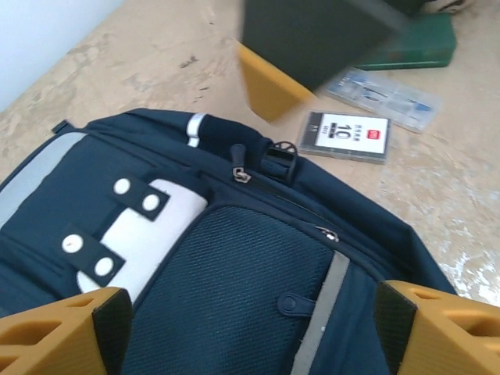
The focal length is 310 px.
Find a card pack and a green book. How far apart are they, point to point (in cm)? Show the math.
Card pack: pixel (345, 137), depth ≈ 31.3 cm
Green book: pixel (414, 43), depth ≈ 34.6 cm
Offset across the image ≈ 14.5 cm
Depth offset = 34.6 - 31.3 = 3.3 cm
Straight-line distance = √(offset across the image² + depth offset²) = √(14.5² + 3.3²) = 14.9 cm
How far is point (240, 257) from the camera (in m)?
0.20
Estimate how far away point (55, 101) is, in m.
0.48
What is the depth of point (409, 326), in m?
0.07
